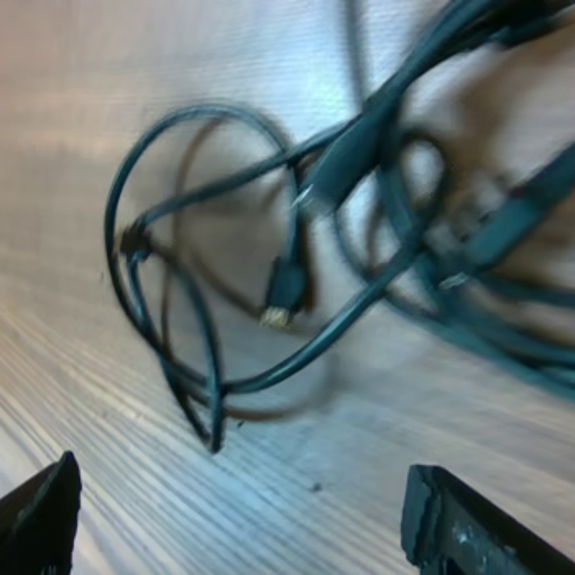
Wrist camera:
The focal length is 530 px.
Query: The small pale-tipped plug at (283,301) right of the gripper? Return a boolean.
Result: True
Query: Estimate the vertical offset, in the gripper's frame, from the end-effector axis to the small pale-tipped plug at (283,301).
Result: Down 23 mm
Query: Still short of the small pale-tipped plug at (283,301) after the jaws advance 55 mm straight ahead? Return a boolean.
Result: True
